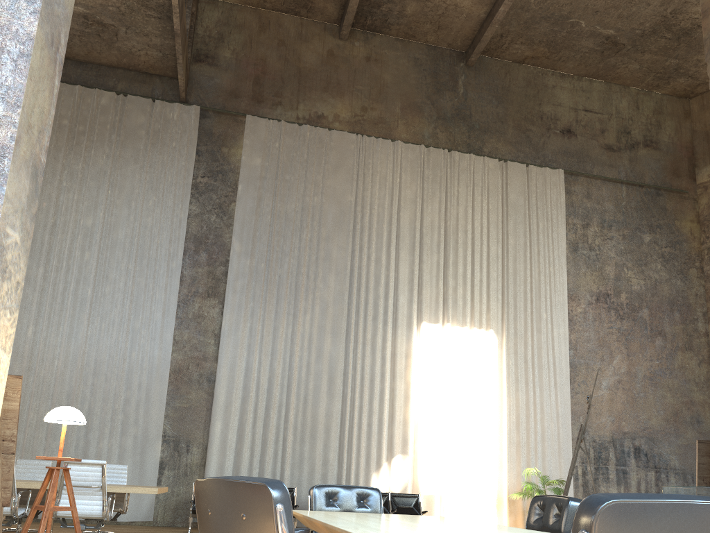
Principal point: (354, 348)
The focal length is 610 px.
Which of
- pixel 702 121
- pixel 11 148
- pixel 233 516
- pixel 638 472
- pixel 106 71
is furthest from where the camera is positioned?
pixel 702 121

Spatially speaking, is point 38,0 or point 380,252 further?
point 380,252

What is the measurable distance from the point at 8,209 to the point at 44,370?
8533 mm

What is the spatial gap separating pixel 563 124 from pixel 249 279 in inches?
354

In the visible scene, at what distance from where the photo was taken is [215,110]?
13.2 meters

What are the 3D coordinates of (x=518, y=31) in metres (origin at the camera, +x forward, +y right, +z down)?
(14.40, 3.86, -7.49)

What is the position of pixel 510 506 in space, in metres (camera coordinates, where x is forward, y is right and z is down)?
(12.82, 3.28, 3.31)

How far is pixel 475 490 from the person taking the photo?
1264 cm

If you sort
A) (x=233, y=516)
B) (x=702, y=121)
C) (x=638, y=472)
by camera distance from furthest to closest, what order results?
(x=702, y=121), (x=638, y=472), (x=233, y=516)

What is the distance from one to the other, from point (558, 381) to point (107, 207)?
33.7 feet

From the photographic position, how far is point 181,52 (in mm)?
11611

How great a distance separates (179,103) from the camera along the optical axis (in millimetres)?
13047

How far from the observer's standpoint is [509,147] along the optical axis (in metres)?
14.9

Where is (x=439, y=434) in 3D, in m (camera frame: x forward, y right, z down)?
(12.82, 1.79, 1.79)

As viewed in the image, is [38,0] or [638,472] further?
[638,472]

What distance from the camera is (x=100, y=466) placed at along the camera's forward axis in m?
6.48

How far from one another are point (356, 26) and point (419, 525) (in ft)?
46.9

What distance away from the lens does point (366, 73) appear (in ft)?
47.2

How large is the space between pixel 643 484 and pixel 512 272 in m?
5.63

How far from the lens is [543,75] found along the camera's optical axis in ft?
51.0

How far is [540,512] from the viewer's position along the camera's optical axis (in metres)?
4.10

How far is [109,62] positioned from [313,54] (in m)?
4.50
